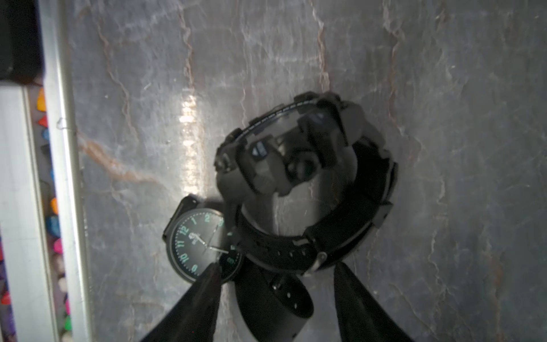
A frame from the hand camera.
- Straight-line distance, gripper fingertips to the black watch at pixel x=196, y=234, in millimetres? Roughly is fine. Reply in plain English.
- That's about 44mm.
